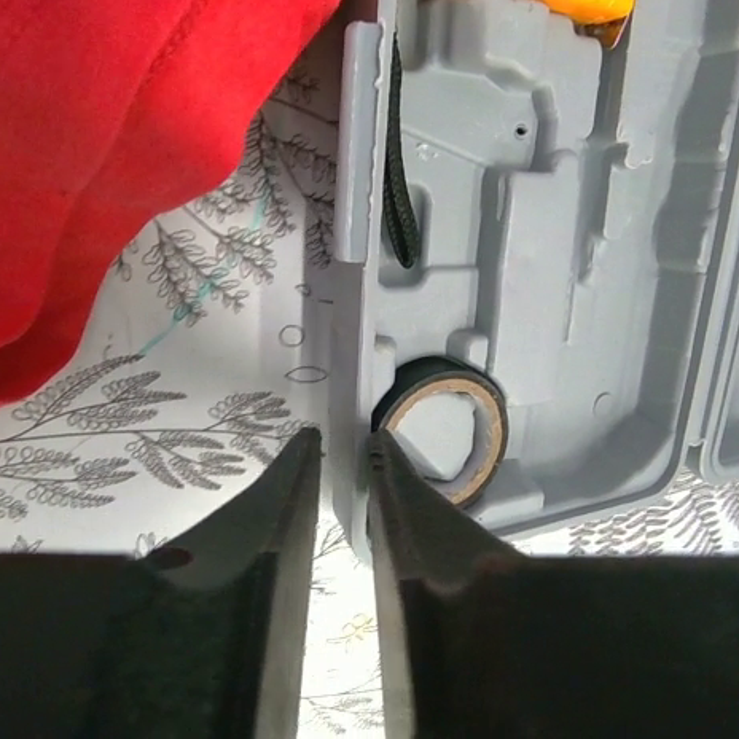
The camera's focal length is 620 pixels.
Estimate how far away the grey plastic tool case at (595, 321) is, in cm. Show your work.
Real span ≈ 13.3 cm
Opposite edges: (595, 40), (595, 513)
Apparent span = 513 - 40 = 473 px
Depth = focal length · real span / apparent span = 620 · 13.3 / 473 = 17.4 cm
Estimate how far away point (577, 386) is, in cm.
19.6
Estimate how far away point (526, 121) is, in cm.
15.5
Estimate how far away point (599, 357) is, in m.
0.198
